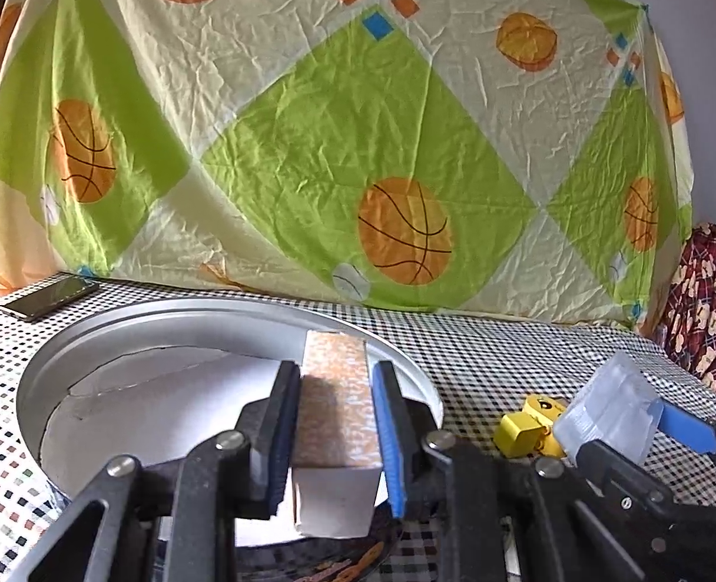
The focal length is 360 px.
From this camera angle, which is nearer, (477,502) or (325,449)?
(477,502)

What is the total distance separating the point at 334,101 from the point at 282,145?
97mm

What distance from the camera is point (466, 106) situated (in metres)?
0.481

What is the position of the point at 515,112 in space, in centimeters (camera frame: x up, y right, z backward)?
(28.6, 26.2, -49.6)

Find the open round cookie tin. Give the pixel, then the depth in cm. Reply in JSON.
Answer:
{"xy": [50, 384], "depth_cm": 17.4}

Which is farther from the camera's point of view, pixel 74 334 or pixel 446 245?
pixel 446 245

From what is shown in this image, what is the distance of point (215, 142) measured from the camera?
1.455 feet

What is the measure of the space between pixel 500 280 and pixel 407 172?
0.243m

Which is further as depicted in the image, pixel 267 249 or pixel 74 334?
pixel 267 249

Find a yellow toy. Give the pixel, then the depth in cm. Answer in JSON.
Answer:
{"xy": [529, 426], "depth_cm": 25.5}

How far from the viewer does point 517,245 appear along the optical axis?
563mm

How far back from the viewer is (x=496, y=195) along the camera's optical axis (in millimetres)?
529

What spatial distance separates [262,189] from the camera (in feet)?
1.565

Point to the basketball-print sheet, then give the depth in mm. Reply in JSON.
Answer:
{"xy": [334, 126], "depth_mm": 459}

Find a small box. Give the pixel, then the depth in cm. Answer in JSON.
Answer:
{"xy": [337, 408], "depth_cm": 10.9}

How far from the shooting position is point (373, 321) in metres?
0.516

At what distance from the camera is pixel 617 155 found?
54.6 cm

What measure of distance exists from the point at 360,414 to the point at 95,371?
0.251m

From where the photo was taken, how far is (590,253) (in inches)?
23.30

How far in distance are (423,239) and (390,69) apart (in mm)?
259

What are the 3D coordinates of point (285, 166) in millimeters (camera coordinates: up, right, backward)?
(171, -99, -467)

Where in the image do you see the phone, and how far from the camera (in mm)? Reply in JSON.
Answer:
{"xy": [49, 296], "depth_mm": 357}
